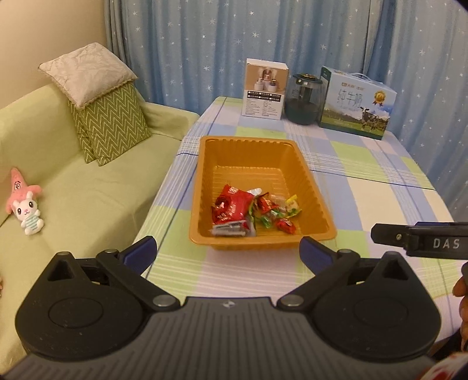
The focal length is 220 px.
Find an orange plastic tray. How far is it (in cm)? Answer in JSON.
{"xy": [251, 154], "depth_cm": 48.0}
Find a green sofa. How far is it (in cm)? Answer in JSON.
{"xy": [73, 187], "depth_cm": 85.9}
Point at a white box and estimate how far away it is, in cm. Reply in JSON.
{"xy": [264, 89], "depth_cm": 63.9}
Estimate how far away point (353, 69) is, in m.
0.674
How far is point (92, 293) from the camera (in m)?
0.055
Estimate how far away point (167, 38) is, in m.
1.003
